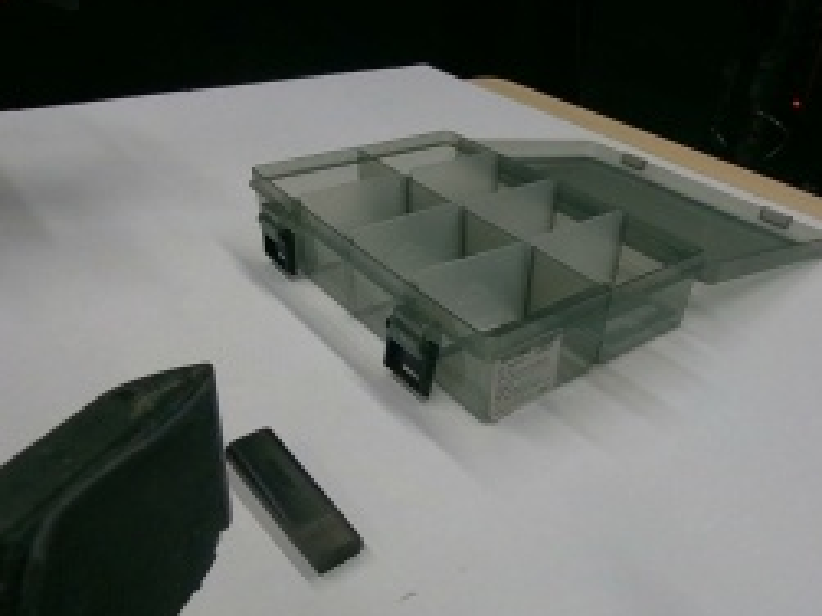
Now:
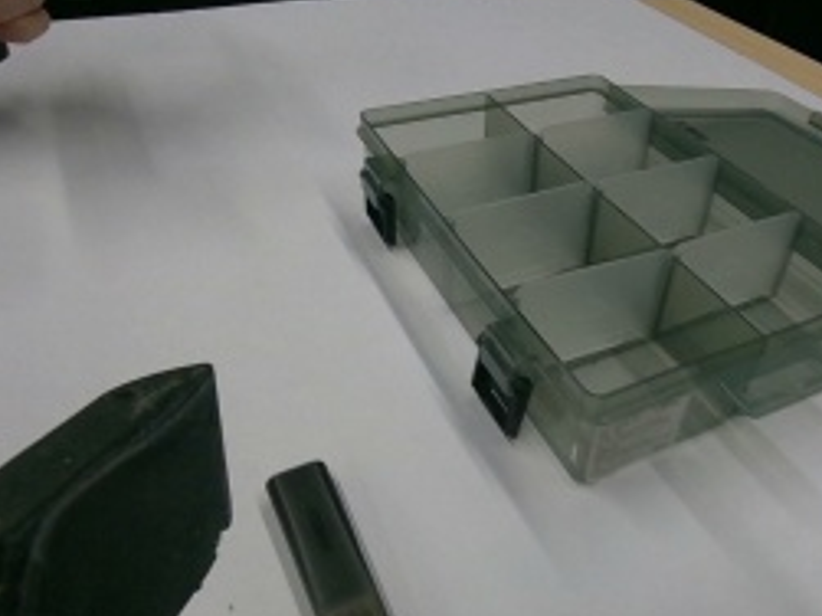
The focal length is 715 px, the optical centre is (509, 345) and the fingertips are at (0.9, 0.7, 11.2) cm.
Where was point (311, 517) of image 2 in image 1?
[269, 465]
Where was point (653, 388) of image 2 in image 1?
[534, 329]
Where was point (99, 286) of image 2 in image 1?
[20, 332]
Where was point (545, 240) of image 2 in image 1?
[428, 245]
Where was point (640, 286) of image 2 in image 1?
[509, 270]
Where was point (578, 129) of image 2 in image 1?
[439, 169]
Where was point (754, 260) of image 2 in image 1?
[595, 245]
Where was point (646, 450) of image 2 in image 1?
[534, 392]
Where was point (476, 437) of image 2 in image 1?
[394, 403]
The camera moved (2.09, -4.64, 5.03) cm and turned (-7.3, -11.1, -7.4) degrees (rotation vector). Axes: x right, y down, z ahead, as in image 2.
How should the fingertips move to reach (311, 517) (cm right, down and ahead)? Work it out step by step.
Match in image 1: (269, 465)
Lens distortion: small
Without the rotation = (269, 465) rotated by (7.3, 11.1, 7.4) degrees = (410, 348)
Parallax in y = 348 - 517 = -169 px
Pixels from centre = 348 - 345 = 3 px
Depth = (focal length * move down - pixels from centre * move ahead) / parallax = (715 * (-4.64) - 3 * 5.03) / (-169) = (-3317.6 - 15.09) / (-169) = -3332.69 / (-169) = 19.7 cm
Right of the camera = (x - centre x) * depth / focal length = (311 - 509) * 19.7 / 715 = -5.5 cm
Down from the camera = (y - centre y) * depth / focal length = (517 - 345) * 19.7 / 715 = 4.7 cm
Offset = (right, down, depth) - fingertips = (-5.5, 4.7, 19.7) - (0.9, 0.7, 11.2) = (-6.4, 4.0, 8.5) cm
Is that point where the fingertips would close? no
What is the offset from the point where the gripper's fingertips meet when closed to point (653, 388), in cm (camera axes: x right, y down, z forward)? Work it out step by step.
Match in image 1: (534, 329)
Lens distortion: small
Without the rotation = (534, 329) rotated by (7.3, 11.1, 7.4) degrees = (684, 248)
Parallax in y = 248 - 388 = -140 px
Pixels from centre = 248 - 345 = -97 px
Depth = (focal length * move down - pixels from centre * move ahead) / parallax = (715 * (-4.64) - (-97) * 5.03) / (-140) = (-3317.6 - (-487.91)) / (-140) = -2829.69 / (-140) = 20.2 cm
Right of the camera = (x - centre x) * depth / focal length = (653 - 509) * 20.2 / 715 = 4.1 cm
Down from the camera = (y - centre y) * depth / focal length = (388 - 345) * 20.2 / 715 = 1.2 cm
Offset = (right, down, depth) - fingertips = (4.1, 1.2, 20.2) - (0.9, 0.7, 11.2) = (3.2, 0.5, 9.0) cm
Is that point where the fingertips would close? no
